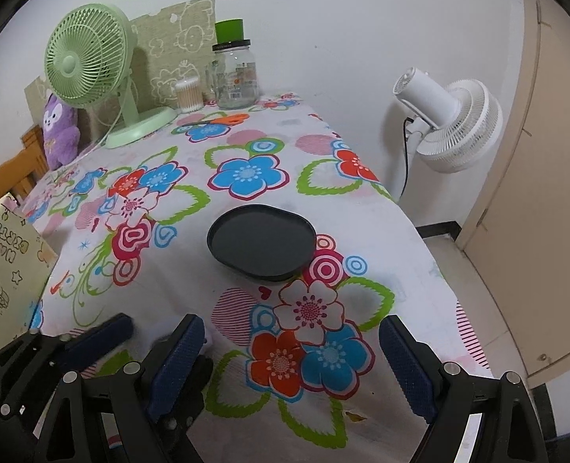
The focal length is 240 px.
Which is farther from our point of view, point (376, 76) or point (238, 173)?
point (376, 76)

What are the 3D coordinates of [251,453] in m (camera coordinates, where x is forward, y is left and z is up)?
(0.077, 0.017, -0.104)

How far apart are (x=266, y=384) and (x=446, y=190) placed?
1.095 meters

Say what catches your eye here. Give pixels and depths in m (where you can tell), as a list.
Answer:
- dark tray [260, 244]: 0.153 m
- green fan [88, 56]

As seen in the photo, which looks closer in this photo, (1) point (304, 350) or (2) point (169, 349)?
(2) point (169, 349)

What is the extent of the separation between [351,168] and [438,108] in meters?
0.406

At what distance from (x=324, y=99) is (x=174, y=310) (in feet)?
2.035

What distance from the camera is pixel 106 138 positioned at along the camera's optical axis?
1.366 feet

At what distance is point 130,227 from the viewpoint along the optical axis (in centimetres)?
19.8

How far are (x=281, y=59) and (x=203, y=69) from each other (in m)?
0.187

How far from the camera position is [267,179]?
23.2 centimetres

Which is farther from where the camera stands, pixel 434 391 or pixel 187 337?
pixel 187 337

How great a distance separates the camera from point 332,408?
3.67 inches

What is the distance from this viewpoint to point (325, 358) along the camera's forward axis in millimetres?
113

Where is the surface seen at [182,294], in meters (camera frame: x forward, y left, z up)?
(0.145, 0.067, -0.040)

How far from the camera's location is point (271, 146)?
286 millimetres

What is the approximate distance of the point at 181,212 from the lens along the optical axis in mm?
205

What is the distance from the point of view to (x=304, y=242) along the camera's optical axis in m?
0.148
